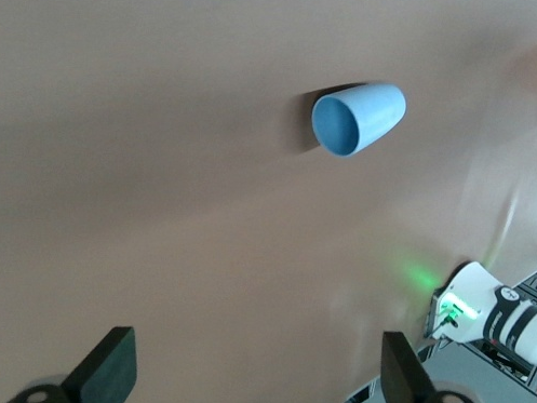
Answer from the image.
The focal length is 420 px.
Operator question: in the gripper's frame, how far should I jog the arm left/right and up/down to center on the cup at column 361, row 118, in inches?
right by 3.8 and up by 4.8
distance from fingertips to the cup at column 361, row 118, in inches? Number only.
14.0
